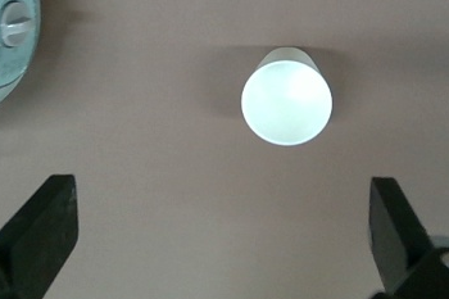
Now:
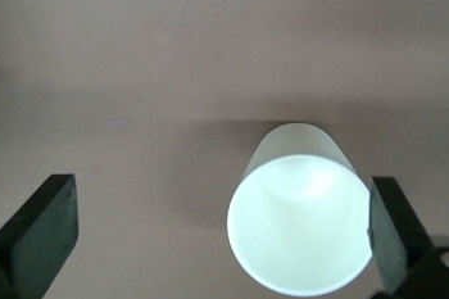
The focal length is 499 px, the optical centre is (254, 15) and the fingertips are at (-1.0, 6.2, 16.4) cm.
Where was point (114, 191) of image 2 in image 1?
[165, 94]
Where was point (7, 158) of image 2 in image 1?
[94, 73]
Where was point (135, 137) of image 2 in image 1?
[178, 58]
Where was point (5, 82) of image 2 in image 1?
[91, 22]
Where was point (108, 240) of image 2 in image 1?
[160, 126]
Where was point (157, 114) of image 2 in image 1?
[192, 42]
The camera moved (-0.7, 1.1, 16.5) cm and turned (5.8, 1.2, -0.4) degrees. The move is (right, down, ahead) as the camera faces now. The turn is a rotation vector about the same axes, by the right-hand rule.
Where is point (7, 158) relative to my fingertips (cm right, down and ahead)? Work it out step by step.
Match in image 1: (94, 73)
Lens distortion: small
Without the rotation = (94, 73) rotated by (-5.8, -1.2, 0.4) degrees = (79, 124)
Parallax in x = 79 - 7 = 72 px
Pixels from centre = 79 - 254 = -175 px
Depth = (focal length * move right - pixels from centre * move ahead) / parallax = (499 * (-0.7) - (-175) * 16.5) / 72 = (-349.3 - (-2887.5)) / 72 = 2538.2 / 72 = 35.3 cm
Right of the camera ≈ -17.7 cm
Down from the camera ≈ 10.2 cm
Offset = (right, down, depth) - fingertips = (-17.7, 10.2, 35.3) - (-1.0, 6.2, 16.4) = (-16.7, 4.0, 18.9) cm
Between the fingers? no
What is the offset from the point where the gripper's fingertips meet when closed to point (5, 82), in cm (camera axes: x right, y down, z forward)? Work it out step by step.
Match in image 1: (91, 22)
Lens distortion: small
Without the rotation = (91, 22) rotated by (-5.8, -1.2, 0.4) degrees = (78, 72)
Parallax in x = 78 - 5 = 73 px
Pixels from centre = 78 - 254 = -176 px
Depth = (focal length * move right - pixels from centre * move ahead) / parallax = (499 * (-0.7) - (-176) * 16.5) / 73 = (-349.3 - (-2904)) / 73 = 2554.7 / 73 = 35.0 cm
Right of the camera = (x - centre x) * depth / focal length = (5 - 254) * 35.0 / 499 = -17.5 cm
Down from the camera = (y - centre y) * depth / focal length = (82 - 15) * 35.0 / 499 = 4.7 cm
Offset = (right, down, depth) - fingertips = (-17.5, 4.7, 35.0) - (-1.0, 6.2, 16.4) = (-16.5, -1.5, 18.6) cm
Between the fingers? no
